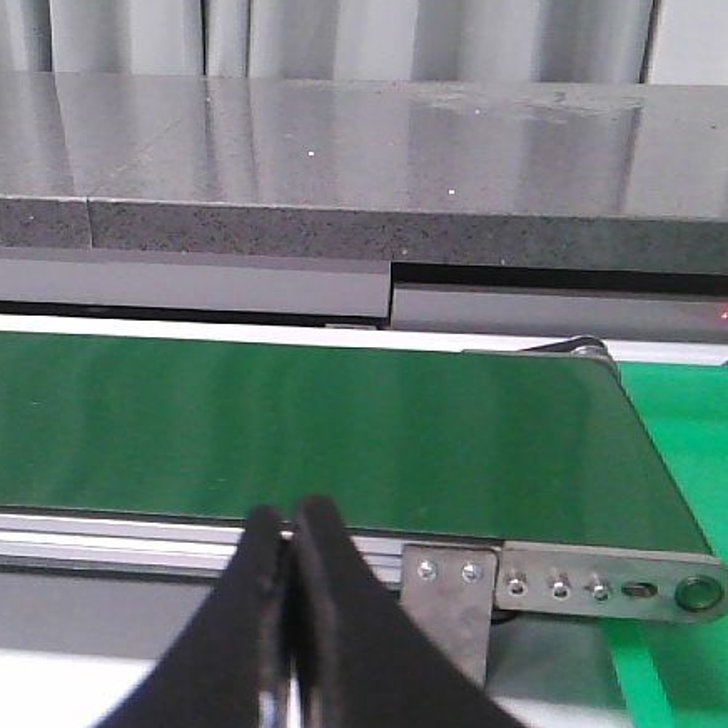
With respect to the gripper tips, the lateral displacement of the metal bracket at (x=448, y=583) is 57 millimeters right.
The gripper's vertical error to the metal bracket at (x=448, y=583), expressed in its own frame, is 119 millimeters down.
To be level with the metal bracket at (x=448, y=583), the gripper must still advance 155 millimeters.
